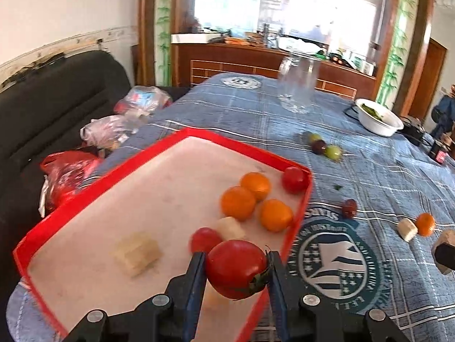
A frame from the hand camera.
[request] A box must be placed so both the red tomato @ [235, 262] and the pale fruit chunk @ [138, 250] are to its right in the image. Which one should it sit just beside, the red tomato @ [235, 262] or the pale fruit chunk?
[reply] The pale fruit chunk.
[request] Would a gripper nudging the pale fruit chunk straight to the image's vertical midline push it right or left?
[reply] Right.
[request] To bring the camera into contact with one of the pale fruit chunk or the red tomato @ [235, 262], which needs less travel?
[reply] The red tomato.
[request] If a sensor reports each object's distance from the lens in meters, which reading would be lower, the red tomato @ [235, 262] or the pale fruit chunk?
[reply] The red tomato.
